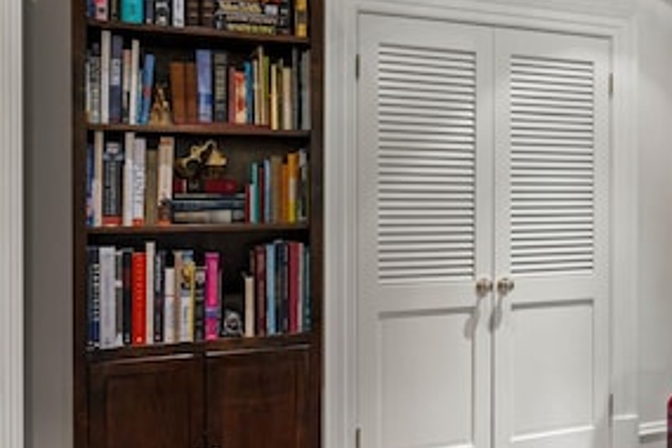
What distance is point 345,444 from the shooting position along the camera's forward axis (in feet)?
10.1

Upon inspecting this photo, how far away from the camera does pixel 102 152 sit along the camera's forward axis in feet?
8.30

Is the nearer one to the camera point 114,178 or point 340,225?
point 114,178

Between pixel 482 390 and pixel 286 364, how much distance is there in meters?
1.06

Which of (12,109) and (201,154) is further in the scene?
(201,154)

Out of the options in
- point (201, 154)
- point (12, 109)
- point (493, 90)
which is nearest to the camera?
point (12, 109)

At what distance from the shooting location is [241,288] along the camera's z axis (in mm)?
2759

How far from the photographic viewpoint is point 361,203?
3.10 m

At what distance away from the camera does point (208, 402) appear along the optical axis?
257 cm

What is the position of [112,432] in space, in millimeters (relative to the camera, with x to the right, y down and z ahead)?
(-695, 667, 2513)

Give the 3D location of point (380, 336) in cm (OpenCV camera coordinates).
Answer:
(20, 48, 315)

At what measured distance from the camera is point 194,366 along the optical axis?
2.56 meters

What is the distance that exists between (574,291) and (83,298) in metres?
2.09

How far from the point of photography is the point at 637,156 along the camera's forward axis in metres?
3.41

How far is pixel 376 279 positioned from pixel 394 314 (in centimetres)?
18

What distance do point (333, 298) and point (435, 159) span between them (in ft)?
2.42

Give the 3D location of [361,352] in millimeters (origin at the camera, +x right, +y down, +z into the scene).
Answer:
(123, 539, 3114)

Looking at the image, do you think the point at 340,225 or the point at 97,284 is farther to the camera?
the point at 340,225

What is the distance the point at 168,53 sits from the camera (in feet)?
9.19

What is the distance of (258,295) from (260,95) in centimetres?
70

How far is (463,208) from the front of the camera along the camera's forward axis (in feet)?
10.5

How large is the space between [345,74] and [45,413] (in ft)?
5.52

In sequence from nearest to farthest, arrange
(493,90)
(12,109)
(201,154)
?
(12,109) < (201,154) < (493,90)
